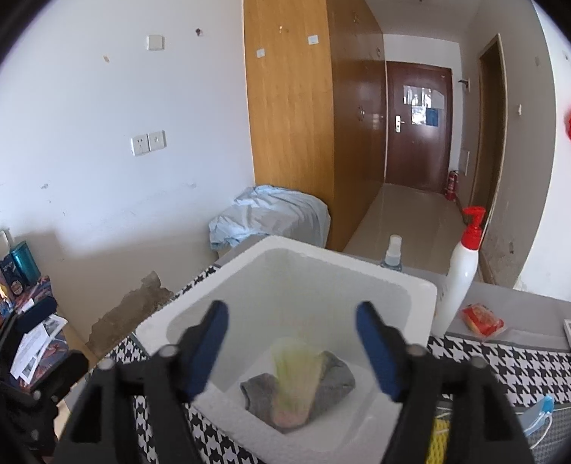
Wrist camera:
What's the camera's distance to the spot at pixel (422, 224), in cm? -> I'd say 218.7cm.
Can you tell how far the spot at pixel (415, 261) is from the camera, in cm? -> Looks like 163.3cm.
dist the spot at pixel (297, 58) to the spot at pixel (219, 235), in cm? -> They're about 113.5cm apart.
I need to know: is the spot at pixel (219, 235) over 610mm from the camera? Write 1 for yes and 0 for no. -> 1
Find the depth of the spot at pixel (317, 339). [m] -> Its depth is about 0.252m.
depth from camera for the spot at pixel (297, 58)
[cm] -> I'd say 108.4cm.
